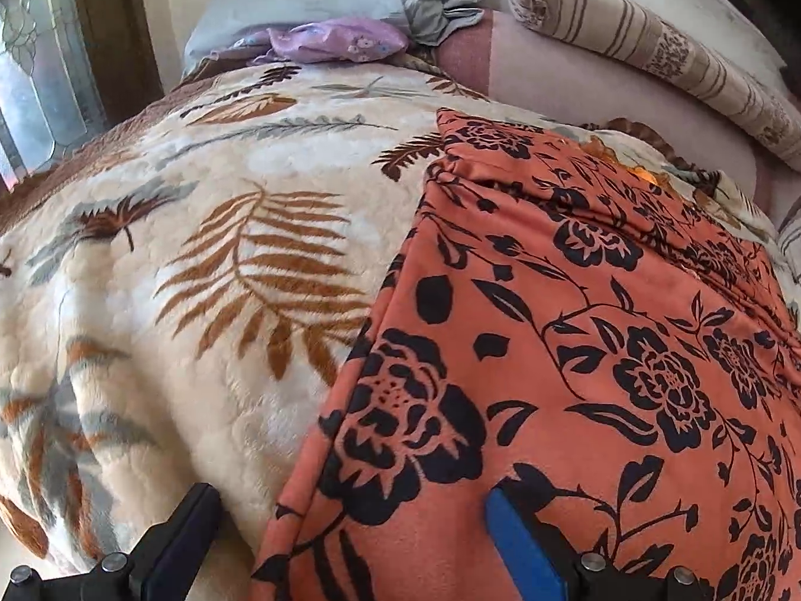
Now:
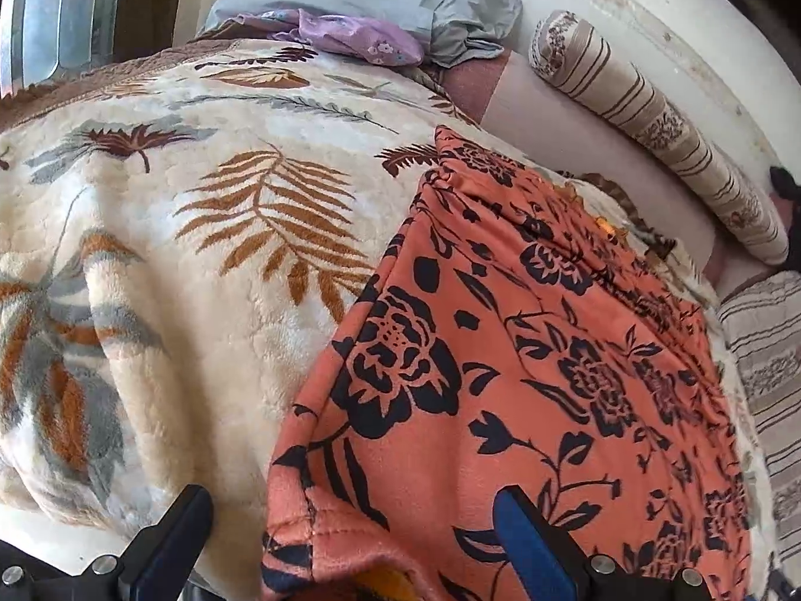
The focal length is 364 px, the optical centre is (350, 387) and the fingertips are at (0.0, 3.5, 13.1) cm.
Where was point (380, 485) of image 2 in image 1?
[387, 574]
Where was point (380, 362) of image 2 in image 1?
[377, 432]
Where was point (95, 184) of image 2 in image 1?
[77, 283]
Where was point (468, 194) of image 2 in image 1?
[479, 181]
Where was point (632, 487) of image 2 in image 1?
[712, 507]
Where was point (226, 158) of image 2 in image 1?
[207, 213]
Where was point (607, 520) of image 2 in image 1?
[680, 559]
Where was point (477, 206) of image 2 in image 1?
[492, 193]
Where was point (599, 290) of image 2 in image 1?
[652, 257]
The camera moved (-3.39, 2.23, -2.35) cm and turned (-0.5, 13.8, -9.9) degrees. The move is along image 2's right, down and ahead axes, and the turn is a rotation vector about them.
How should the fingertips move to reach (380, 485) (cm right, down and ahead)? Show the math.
Same point in image 1: (387, 574)
Lens distortion: large, but it mostly cancels out here
Without the rotation = (387, 574) rotated by (0.5, -13.8, 9.9) degrees = (266, 569)
Shift in x = 266 - 380 = -114 px
Pixels from centre = 266 - 350 = -84 px
Depth = (focal length × move right - pixels from centre × move ahead) / shift = (364 × (-3.39) - (-84) × (-2.35)) / (-114) = (-1233.96 - 197.4) / (-114) = -1431.36 / (-114) = 12.6 cm
Right of the camera ≈ 1.1 cm
Down from the camera ≈ 3.5 cm
Offset = (right, down, depth) - fingertips = (1.1, 3.5, 12.6) - (0.0, 3.5, 13.1) = (1.1, 0.0, -0.5) cm
Between the fingers? yes
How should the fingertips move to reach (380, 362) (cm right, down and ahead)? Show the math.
Same point in image 1: (377, 432)
Lens distortion: small
Without the rotation = (377, 432) rotated by (0.5, -13.8, 9.9) degrees = (281, 426)
Shift in x = 281 - 380 = -99 px
Pixels from centre = 281 - 350 = -69 px
Depth = (focal length × move right - pixels from centre × move ahead) / shift = (364 × (-3.39) - (-69) × (-2.35)) / (-99) = (-1233.96 - 162.15) / (-99) = -1396.11 / (-99) = 14.1 cm
Right of the camera = (x - centre x) × depth / focal length = (380 - 350) × 14.1 / 364 = 1.2 cm
Down from the camera = (y - centre y) × depth / focal length = (362 - 387) × 14.1 / 364 = -1.0 cm
Offset = (right, down, depth) - fingertips = (1.2, -1.0, 14.1) - (0.0, 3.5, 13.1) = (1.2, -4.5, 1.0) cm
Between the fingers? no
